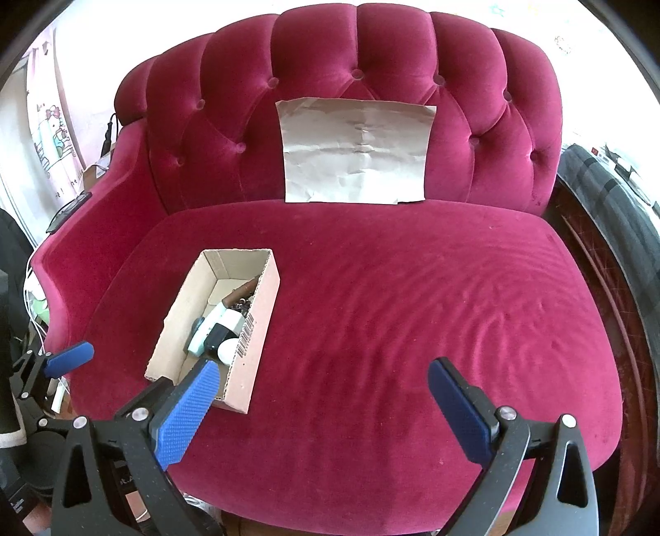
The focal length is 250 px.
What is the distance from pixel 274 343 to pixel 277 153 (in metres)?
0.41

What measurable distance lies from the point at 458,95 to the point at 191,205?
0.72 m

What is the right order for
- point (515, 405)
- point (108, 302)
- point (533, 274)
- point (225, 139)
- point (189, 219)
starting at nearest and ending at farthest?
1. point (515, 405)
2. point (533, 274)
3. point (108, 302)
4. point (225, 139)
5. point (189, 219)

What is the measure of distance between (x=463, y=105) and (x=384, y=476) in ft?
2.15

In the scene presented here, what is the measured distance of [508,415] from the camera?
6.1 cm

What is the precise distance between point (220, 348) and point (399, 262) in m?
0.29

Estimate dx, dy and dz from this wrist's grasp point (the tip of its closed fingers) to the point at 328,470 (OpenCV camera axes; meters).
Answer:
(0.002, 0.158, 0.088)

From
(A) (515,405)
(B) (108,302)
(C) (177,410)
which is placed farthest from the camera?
(B) (108,302)

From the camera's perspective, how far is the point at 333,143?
1.540ft

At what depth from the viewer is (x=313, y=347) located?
0.32m

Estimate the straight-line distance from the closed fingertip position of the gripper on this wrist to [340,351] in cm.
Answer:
18.7

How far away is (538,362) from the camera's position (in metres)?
0.26

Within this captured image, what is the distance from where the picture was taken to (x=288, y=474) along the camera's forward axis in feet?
0.71

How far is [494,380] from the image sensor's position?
0.26 m

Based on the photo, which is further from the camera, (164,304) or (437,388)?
(164,304)

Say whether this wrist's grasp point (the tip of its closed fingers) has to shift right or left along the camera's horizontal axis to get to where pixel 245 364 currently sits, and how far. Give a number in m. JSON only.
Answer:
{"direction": "left", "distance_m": 0.091}

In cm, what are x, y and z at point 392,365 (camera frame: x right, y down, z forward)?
(8.1, 9.7, 29.2)

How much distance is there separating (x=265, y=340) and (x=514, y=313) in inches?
14.72

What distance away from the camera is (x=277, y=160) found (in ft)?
1.68

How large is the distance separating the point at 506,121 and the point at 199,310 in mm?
729

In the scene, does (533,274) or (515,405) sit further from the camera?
(533,274)

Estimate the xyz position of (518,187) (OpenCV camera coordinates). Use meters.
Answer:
(0.480, -0.245, 0.462)

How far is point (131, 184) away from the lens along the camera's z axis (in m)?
0.48

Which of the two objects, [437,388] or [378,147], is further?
[378,147]

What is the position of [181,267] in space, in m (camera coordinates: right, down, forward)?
(-0.277, -0.035, 0.435)

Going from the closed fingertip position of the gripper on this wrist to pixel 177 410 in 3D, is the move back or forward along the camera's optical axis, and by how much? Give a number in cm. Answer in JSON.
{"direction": "back", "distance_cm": 5.9}

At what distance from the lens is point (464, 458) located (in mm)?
204
